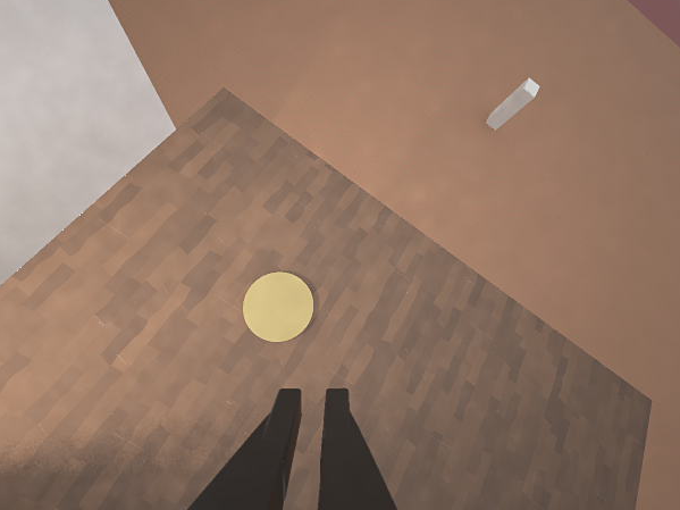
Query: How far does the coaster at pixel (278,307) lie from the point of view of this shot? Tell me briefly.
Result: Estimated at 0.375 m.
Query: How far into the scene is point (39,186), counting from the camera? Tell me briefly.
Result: Roughly 0.512 m from the viewpoint.
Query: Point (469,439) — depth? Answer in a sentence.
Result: It's 0.403 m away.
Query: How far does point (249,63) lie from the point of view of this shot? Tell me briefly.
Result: 1.475 m.
